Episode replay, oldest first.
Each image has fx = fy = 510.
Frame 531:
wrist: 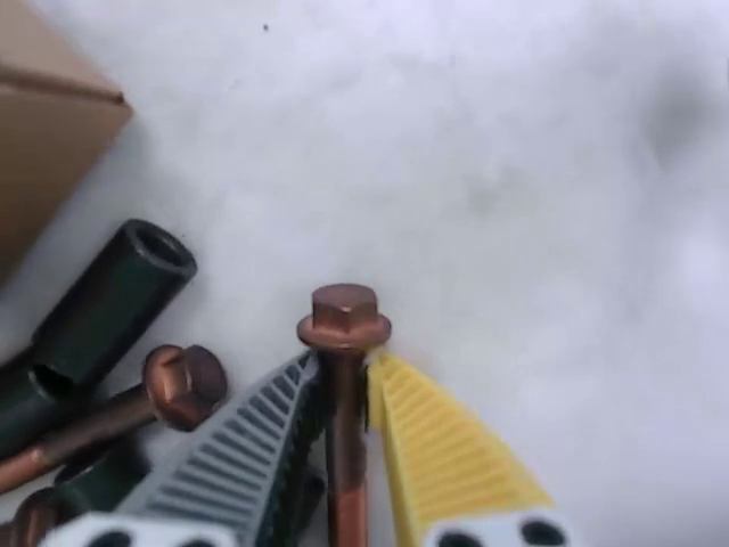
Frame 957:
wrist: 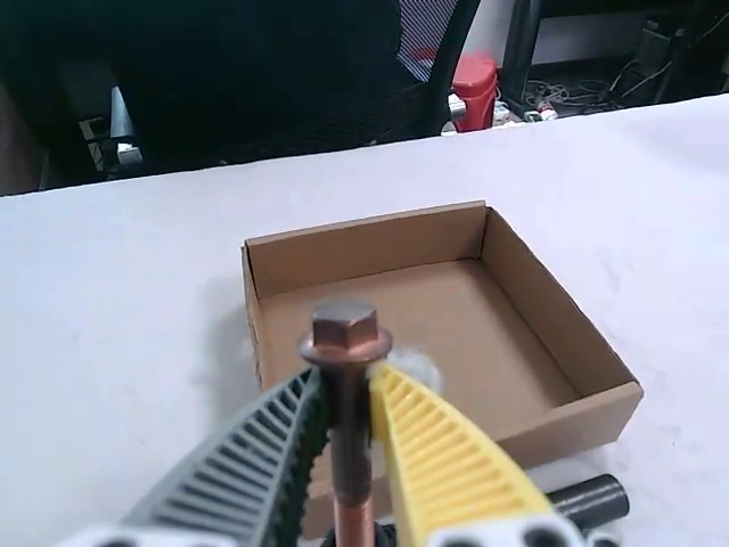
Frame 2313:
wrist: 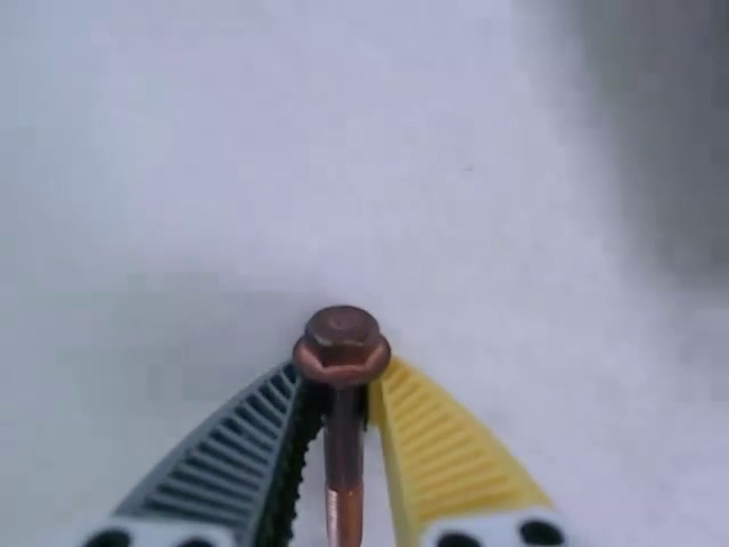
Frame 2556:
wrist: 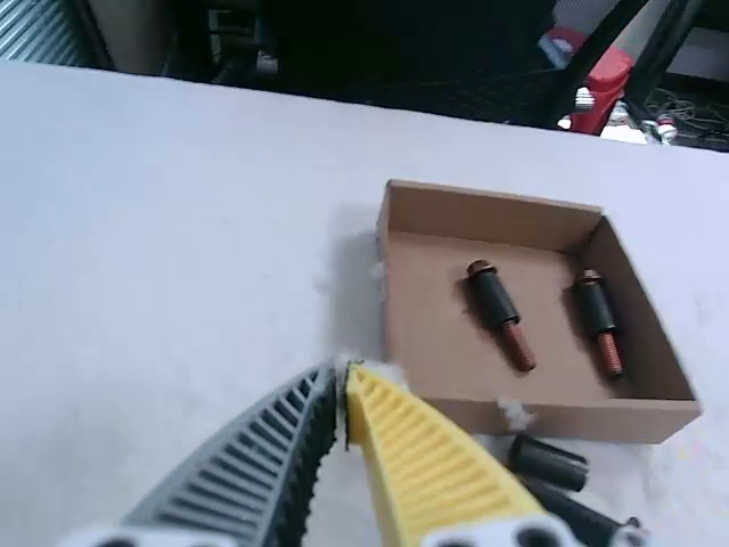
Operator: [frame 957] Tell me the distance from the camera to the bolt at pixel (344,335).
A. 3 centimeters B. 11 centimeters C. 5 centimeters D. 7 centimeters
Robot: B. 11 centimeters
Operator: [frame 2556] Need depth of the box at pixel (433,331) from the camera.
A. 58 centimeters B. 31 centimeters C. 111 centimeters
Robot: B. 31 centimeters
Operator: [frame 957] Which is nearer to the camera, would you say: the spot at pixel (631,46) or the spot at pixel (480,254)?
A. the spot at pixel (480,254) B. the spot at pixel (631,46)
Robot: A. the spot at pixel (480,254)
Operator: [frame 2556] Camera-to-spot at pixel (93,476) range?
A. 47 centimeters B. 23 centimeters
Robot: B. 23 centimeters
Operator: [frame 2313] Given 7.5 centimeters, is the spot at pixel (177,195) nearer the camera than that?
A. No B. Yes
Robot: A. No
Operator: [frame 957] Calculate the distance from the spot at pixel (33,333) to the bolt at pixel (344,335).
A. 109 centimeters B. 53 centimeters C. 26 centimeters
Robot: C. 26 centimeters
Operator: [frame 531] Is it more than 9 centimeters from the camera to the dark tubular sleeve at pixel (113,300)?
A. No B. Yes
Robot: B. Yes
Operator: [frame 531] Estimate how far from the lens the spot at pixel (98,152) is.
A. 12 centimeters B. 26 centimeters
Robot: A. 12 centimeters
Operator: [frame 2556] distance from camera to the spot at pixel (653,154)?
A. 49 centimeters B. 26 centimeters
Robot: A. 49 centimeters
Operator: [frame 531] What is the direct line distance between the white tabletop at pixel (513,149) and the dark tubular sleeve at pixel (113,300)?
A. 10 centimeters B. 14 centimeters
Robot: A. 10 centimeters
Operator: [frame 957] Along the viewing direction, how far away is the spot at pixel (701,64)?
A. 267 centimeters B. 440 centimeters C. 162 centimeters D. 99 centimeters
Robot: C. 162 centimeters
